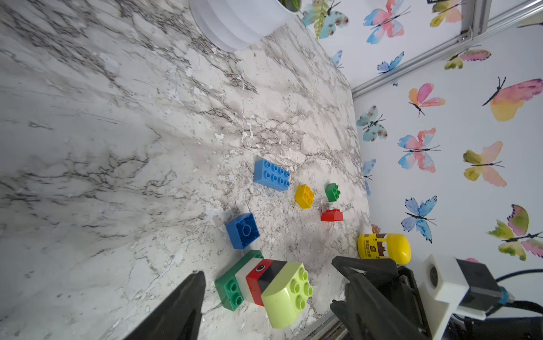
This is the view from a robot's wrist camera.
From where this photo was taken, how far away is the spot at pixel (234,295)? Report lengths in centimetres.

21.7

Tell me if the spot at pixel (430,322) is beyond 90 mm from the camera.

Yes.

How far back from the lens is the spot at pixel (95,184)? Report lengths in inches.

6.3

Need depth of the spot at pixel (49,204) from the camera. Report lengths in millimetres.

140

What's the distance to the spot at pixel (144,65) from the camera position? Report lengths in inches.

8.2

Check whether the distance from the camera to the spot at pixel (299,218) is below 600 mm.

Yes.

